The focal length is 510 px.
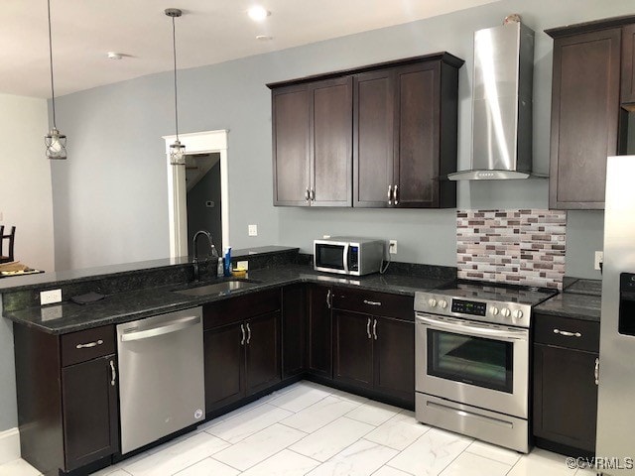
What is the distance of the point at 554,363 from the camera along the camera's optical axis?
113 inches

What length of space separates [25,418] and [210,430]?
42.5 inches

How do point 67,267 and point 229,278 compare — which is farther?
point 67,267

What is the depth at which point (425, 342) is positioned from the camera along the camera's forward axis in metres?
3.32

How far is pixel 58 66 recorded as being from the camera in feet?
17.6

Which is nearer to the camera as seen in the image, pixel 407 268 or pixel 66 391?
pixel 66 391

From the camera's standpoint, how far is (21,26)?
406 cm

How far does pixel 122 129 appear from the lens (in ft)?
20.2

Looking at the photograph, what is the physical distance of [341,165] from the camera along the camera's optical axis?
13.5 ft

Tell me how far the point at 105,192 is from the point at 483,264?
479cm

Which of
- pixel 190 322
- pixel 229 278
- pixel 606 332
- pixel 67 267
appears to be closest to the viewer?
pixel 606 332

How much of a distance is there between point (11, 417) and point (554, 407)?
312cm

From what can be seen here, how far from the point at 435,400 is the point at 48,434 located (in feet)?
7.46

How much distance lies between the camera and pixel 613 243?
2.52 meters

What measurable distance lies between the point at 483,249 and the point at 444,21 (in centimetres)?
172

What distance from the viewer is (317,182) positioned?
4.27m

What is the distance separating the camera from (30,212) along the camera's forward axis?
713cm

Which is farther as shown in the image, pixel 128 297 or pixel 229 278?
pixel 229 278

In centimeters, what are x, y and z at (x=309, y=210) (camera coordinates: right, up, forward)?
(-8, 25, 473)

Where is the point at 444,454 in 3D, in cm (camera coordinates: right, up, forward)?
(75, -128, 301)

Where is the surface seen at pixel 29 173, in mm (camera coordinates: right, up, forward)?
(-4024, 907, 7125)

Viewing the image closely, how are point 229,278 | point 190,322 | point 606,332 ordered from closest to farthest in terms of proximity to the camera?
point 606,332, point 190,322, point 229,278

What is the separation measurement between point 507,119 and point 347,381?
2.16m
